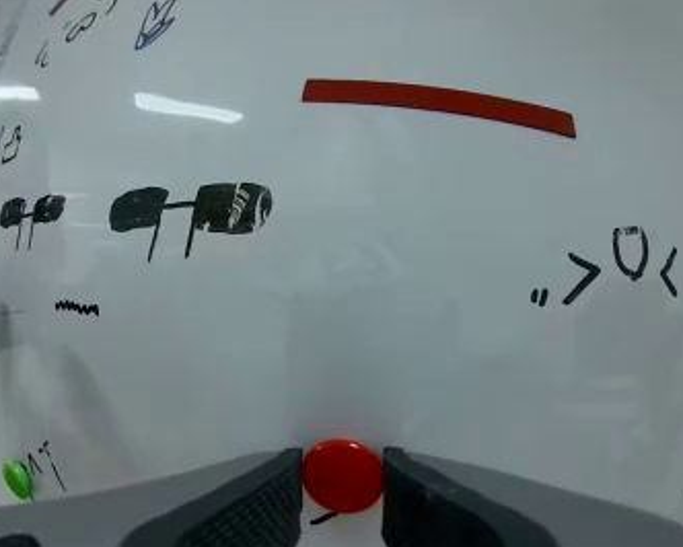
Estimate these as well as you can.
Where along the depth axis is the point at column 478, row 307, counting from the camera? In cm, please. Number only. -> 9.8
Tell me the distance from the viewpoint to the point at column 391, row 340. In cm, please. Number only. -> 10.2
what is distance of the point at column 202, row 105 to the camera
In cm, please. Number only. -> 12.0
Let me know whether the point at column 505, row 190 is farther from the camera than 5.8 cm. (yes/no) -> yes
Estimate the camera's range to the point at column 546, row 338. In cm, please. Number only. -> 9.4
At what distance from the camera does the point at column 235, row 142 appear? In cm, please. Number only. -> 11.6
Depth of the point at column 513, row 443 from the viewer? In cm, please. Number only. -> 9.2
